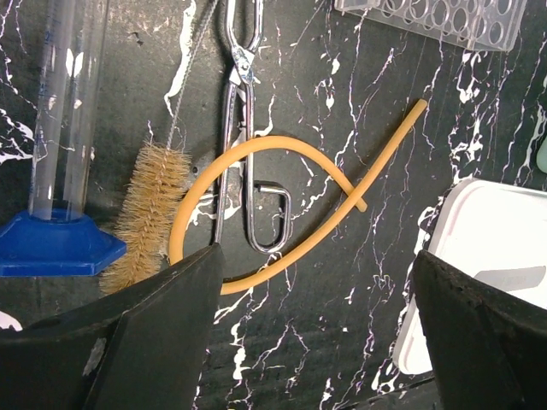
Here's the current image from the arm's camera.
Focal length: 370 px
- Using pixel coordinates with the origin at the top-left corner, does the tan rubber tubing near 265,143 have a smaller x value than the small bristle brush near 160,175?
= no
- If the robot finishes with the small bristle brush near 160,175 and moves on to the tan rubber tubing near 265,143, is its sideways motion in the image to the right or left?
= right
